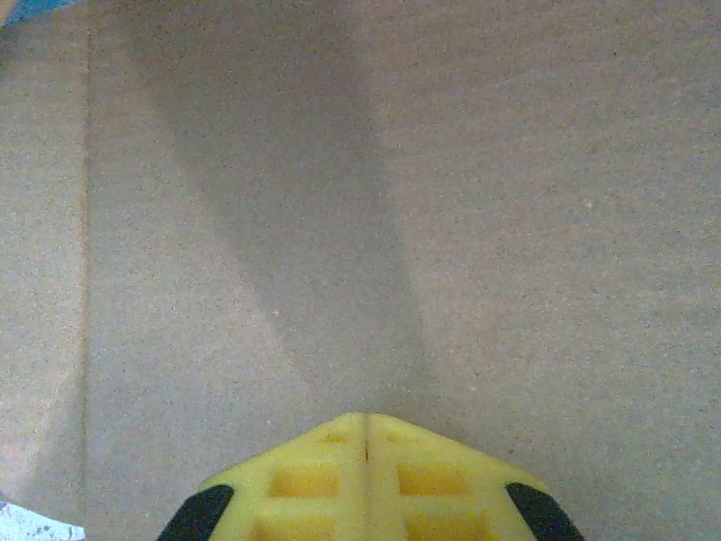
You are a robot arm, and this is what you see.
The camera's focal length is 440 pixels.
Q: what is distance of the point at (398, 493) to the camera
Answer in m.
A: 0.061 meters
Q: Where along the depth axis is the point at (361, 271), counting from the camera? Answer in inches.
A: 4.0 inches
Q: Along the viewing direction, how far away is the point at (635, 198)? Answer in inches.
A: 3.3 inches
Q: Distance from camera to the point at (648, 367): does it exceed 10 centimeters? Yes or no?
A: no
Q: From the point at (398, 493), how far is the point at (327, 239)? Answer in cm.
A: 6.0 centimeters
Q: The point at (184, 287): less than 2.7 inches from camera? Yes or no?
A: no
